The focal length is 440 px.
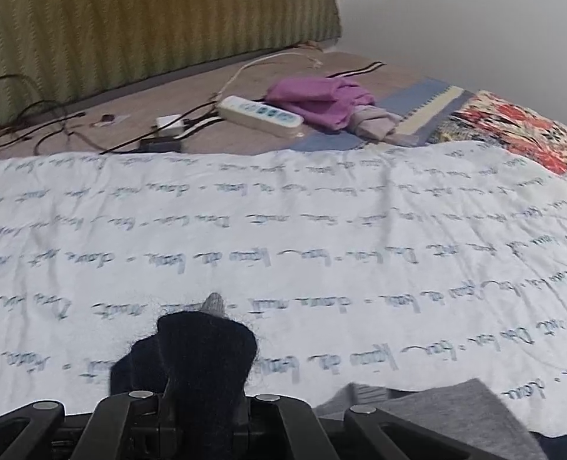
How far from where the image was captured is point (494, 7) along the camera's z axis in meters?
1.579

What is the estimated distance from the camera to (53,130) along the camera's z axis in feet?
2.513

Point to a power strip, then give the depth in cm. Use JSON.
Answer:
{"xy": [260, 110], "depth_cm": 85.6}

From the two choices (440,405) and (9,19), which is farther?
(9,19)

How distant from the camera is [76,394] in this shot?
0.270 meters

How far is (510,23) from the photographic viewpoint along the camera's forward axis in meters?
1.574

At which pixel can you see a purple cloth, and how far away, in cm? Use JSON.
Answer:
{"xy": [321, 93], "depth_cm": 90.3}

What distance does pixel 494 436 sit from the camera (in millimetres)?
275

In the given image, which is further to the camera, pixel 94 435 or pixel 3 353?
pixel 3 353

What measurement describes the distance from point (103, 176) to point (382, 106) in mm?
806

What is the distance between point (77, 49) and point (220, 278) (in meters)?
0.759

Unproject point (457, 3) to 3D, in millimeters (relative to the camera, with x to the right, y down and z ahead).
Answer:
(810, -1007, 1658)

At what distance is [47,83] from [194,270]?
694 millimetres

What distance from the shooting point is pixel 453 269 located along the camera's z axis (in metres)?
0.449

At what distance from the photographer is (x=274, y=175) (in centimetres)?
57.3

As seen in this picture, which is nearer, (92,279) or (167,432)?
(167,432)

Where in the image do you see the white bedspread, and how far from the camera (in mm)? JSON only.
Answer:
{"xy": [271, 244], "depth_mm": 443}

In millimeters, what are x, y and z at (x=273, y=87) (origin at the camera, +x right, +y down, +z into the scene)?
(-14, -329, 976)

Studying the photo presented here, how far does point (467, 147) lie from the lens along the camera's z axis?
28.54 inches

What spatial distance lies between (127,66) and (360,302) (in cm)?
89.4

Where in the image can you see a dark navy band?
(204,351)
